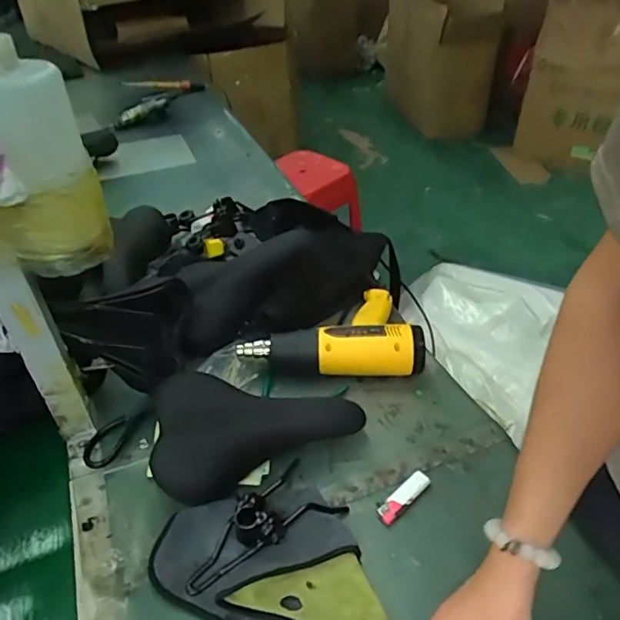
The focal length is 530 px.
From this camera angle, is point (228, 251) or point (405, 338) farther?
point (228, 251)

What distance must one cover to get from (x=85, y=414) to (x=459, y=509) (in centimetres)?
48.4

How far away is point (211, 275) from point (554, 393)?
512 millimetres

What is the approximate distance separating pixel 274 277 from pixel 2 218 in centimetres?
40.8

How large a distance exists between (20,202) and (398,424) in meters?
0.51

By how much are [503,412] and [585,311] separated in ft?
2.50

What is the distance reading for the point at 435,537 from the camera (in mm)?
591

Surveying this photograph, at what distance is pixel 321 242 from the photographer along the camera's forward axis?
86.8 centimetres

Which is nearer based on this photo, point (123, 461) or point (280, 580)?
point (280, 580)

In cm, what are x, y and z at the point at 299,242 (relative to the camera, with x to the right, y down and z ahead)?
(-1.6, -10.5, 83.1)

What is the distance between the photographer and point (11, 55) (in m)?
0.44

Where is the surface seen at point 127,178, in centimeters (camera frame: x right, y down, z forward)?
(-48.5, -34.8, 141.0)

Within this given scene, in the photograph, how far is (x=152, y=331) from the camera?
0.72 m

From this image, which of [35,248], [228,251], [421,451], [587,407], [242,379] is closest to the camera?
[587,407]

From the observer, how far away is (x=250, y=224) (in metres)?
1.08

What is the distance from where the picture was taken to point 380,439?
69.6 centimetres

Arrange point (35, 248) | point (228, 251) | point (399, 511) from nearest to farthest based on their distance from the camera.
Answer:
point (35, 248), point (399, 511), point (228, 251)

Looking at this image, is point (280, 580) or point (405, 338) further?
point (405, 338)

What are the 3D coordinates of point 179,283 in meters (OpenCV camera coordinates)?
(-0.184, -0.037, 0.749)

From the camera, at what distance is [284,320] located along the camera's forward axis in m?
0.88

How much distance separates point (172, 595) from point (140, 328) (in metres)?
0.32

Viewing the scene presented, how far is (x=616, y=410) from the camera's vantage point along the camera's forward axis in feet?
1.35

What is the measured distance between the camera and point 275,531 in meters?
0.56
